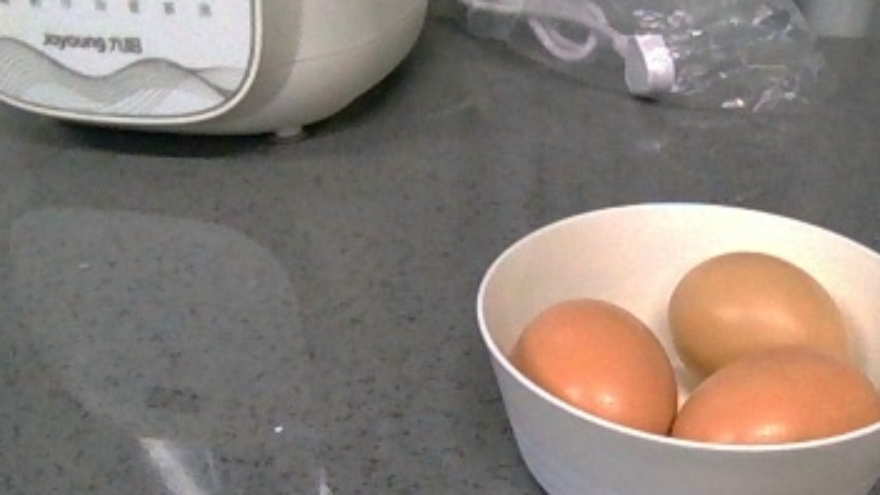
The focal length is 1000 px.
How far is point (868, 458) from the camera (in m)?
0.221
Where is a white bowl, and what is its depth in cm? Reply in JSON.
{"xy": [653, 491], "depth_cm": 22.0}
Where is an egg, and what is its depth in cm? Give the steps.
Pixel: (586, 348)
Endpoints: (529, 322), (677, 396)
Size in the image = sqrt((677 - 529)^2 + (396 - 322)^2) = 165 px
Physical size ≈ 4.3 cm
Distance = focal length * physical size / size in the image = 1000 * 4.3 / 165 = 26.1 cm
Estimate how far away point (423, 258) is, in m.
0.373
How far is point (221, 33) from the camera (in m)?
0.405
